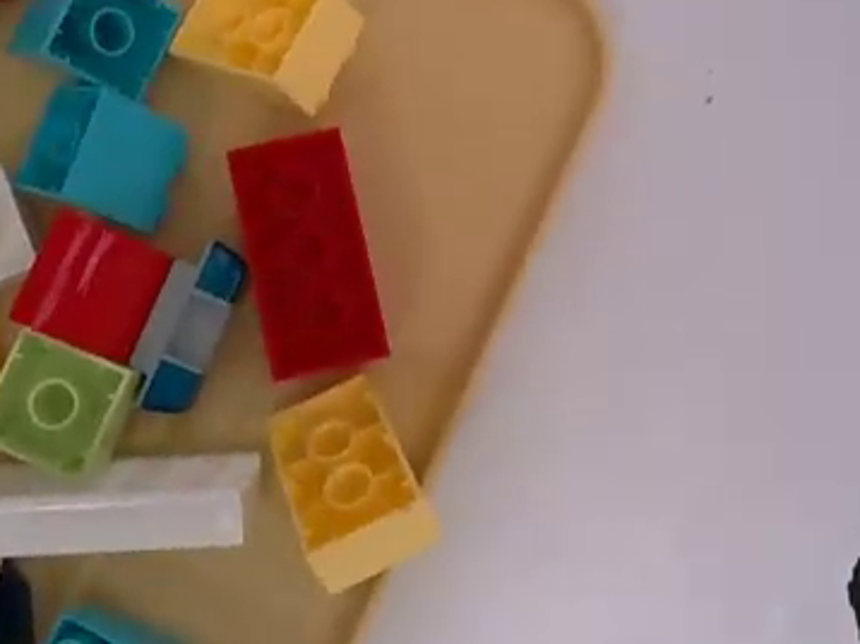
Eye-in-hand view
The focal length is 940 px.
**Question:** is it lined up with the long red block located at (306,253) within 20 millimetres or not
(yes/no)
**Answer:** no

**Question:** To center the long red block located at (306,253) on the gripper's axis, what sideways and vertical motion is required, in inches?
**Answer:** left 1.0 inches and down 1.8 inches

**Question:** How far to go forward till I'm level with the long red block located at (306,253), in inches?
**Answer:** 6.1 inches

